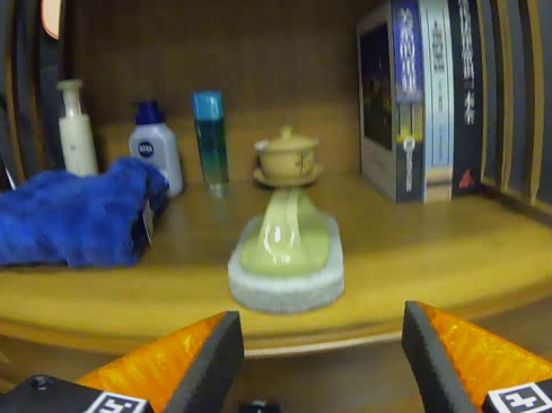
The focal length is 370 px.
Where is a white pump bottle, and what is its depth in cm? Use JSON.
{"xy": [77, 130], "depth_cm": 40.3}
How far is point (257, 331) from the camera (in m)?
0.19
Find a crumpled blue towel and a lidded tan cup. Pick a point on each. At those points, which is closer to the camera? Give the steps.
Crumpled blue towel: pixel (68, 218), depth ≈ 24.2 cm
Lidded tan cup: pixel (287, 157), depth ≈ 45.6 cm
Depths: 24.2 < 45.6
Closer: crumpled blue towel
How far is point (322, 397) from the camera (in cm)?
19.1
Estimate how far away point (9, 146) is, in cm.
30.7
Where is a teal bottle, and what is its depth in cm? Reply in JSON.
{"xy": [209, 139], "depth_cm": 44.4}
